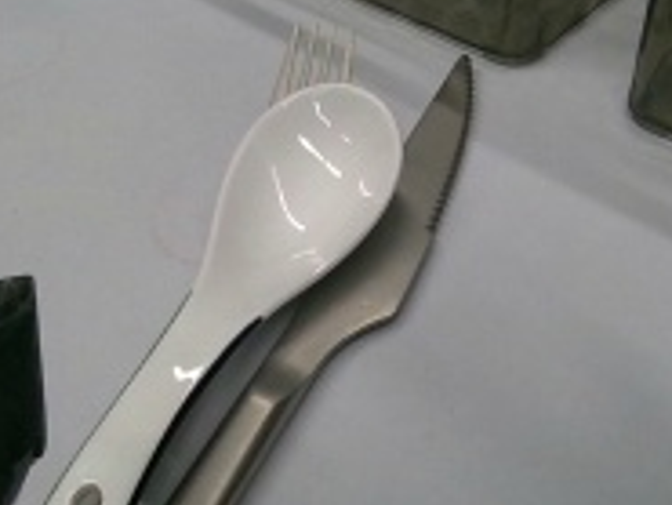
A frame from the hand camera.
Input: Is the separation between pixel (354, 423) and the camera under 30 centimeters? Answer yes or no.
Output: yes
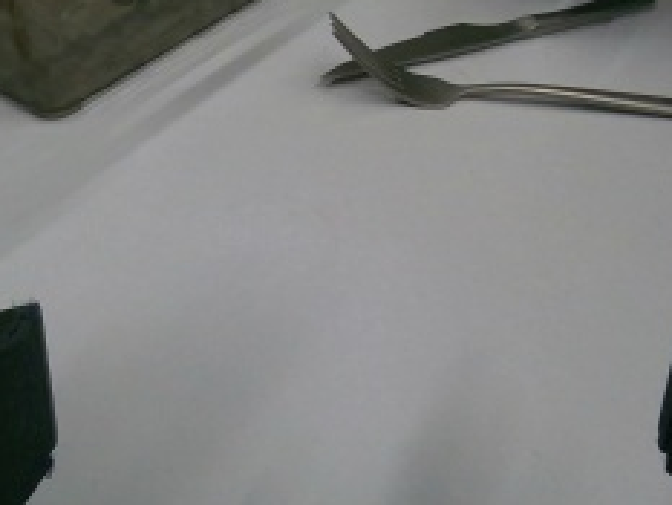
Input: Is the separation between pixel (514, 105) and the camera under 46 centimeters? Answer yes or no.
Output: yes
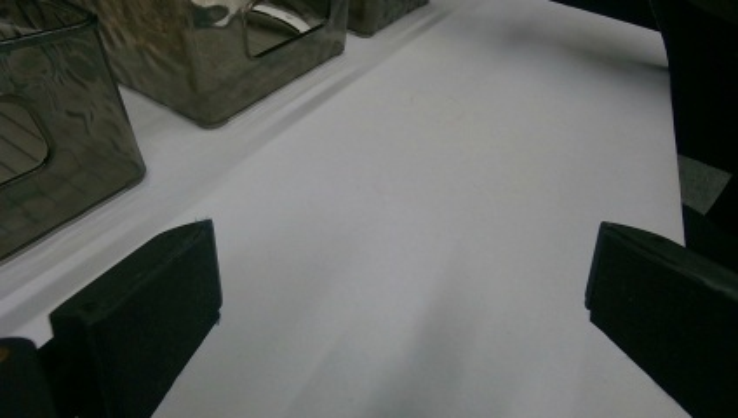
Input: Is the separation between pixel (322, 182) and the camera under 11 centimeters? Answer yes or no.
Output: no
